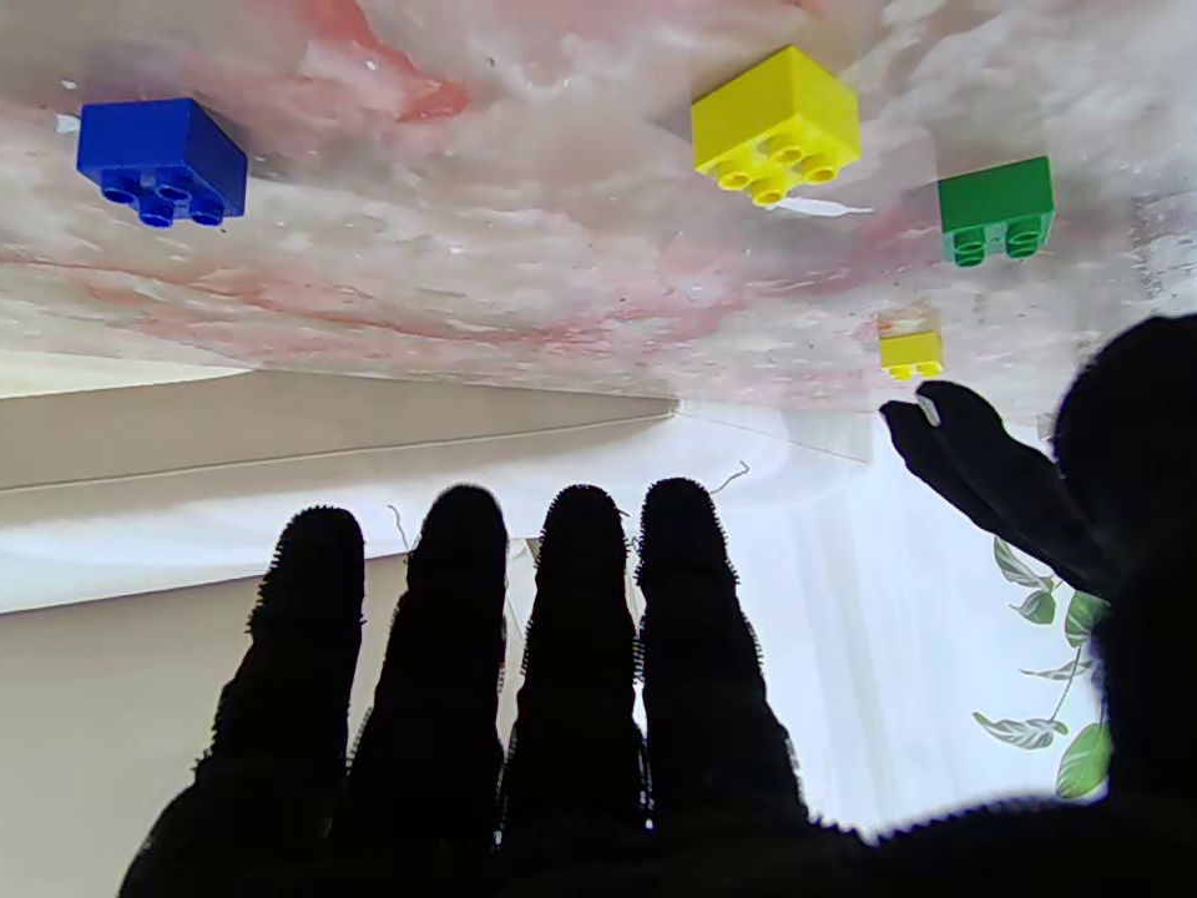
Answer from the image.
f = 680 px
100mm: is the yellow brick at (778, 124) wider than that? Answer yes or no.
No.

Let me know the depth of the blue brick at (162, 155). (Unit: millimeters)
181

